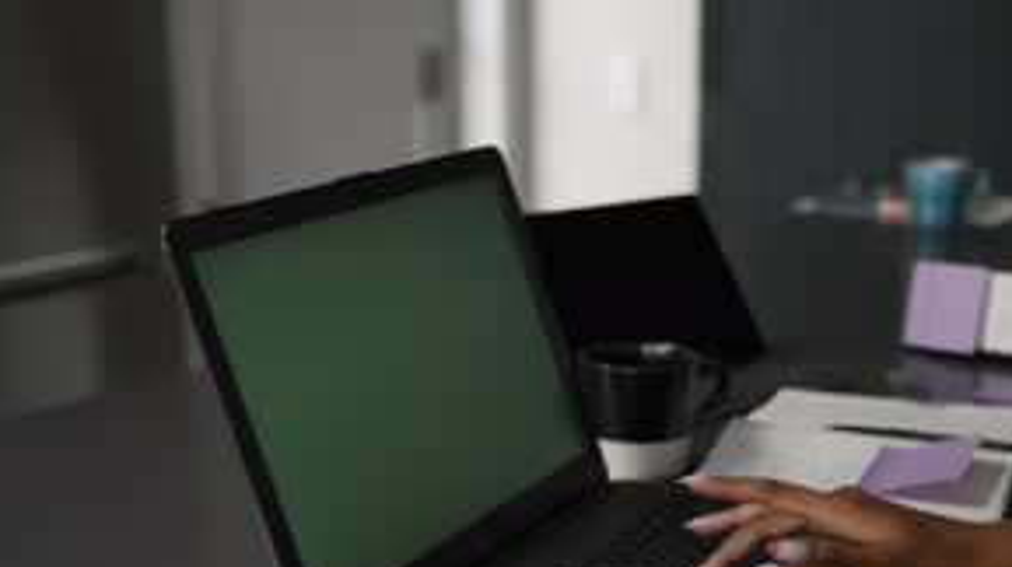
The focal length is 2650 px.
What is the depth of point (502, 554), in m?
1.619
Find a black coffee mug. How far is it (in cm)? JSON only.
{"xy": [646, 404], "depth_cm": 179.8}
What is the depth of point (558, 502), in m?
1.698
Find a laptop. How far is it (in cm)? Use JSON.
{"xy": [453, 474], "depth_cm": 160.0}
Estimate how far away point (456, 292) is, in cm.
165.5
